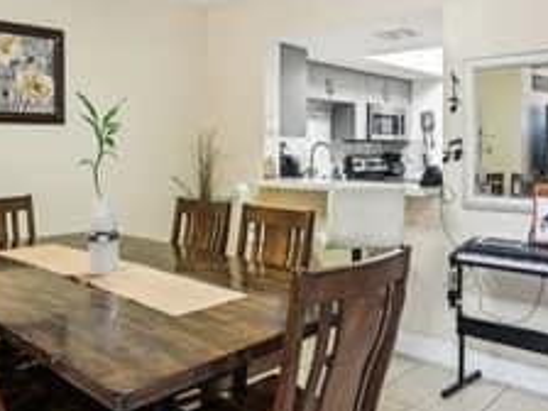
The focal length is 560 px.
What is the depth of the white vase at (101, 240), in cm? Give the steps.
Edges: (101, 195), (101, 275)
Real span ≈ 32.8 cm
Apparent span = 275 - 195 = 80 px
Distance = focal length * real span / apparent span = 560 * 32.8 / 80 = 229.6 cm
